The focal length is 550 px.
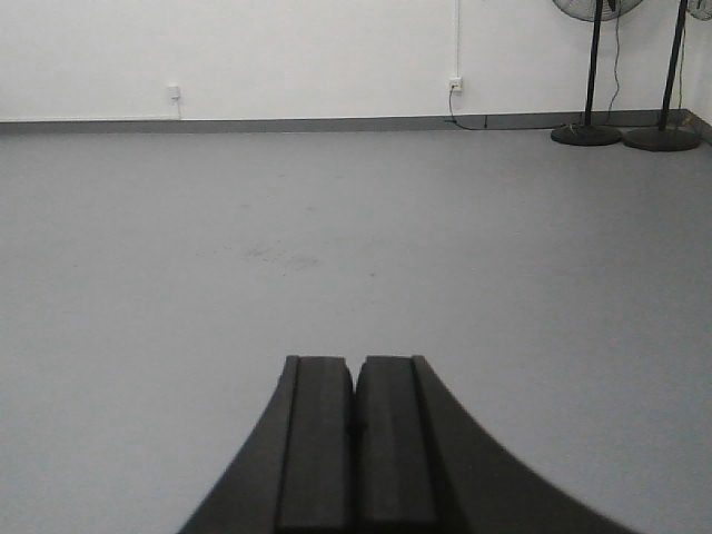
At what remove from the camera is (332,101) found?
148.68 inches

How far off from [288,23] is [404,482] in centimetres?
385.4

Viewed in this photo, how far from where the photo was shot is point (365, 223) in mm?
2390

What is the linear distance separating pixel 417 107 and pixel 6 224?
2.45m

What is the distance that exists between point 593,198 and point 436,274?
962mm

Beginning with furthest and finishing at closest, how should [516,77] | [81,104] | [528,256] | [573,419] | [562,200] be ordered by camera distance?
[81,104], [516,77], [562,200], [528,256], [573,419]

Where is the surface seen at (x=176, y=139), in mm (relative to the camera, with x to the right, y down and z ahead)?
(-1289, -773, 3947)

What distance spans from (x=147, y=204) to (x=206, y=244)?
0.68 meters

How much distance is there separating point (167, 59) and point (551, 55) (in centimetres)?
256.8

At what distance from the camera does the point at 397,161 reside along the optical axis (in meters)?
3.13

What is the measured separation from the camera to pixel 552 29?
10.755ft

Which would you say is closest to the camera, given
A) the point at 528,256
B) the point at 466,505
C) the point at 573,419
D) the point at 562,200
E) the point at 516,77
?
the point at 466,505

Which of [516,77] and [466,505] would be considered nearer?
[466,505]

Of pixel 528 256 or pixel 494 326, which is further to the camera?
pixel 528 256

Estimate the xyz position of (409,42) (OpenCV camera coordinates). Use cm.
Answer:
(33.0, -129.5, 349.9)

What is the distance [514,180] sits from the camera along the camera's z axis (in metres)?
2.73

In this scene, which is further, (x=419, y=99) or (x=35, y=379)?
(x=419, y=99)

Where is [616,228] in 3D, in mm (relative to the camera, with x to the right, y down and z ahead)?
(1012, -76, 2175)

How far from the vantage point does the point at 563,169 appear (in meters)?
2.81

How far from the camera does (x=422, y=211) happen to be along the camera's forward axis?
96.74 inches

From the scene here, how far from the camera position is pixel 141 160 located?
3.52m

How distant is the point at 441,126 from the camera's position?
12.042ft

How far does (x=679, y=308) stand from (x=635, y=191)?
3.223 feet
